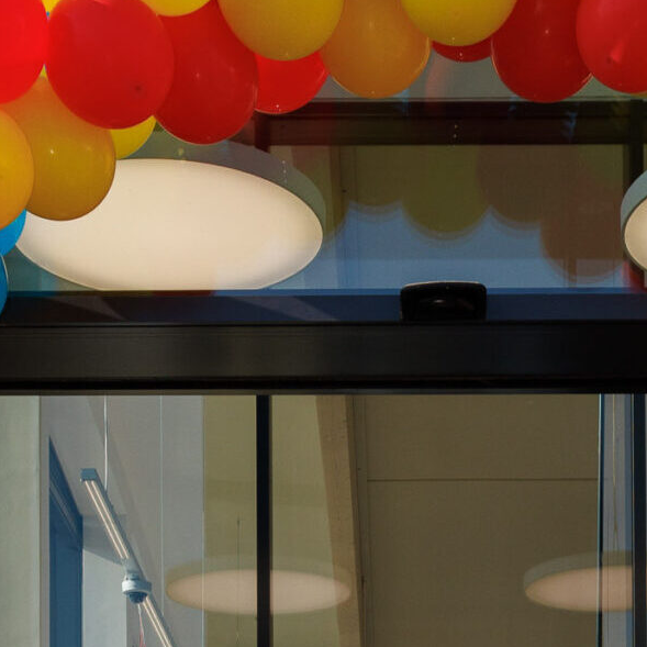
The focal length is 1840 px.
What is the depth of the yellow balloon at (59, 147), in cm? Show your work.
Edge pixels: (41, 73), (76, 218)
Actual size ≈ 26.2 cm
Size in pixels = sqrt((76 - 41)^2 + (218 - 73)^2) = 149 px
Distance from the camera = focal length * actual size / size in pixels = 1840 * 26.2 / 149 = 323.5 cm
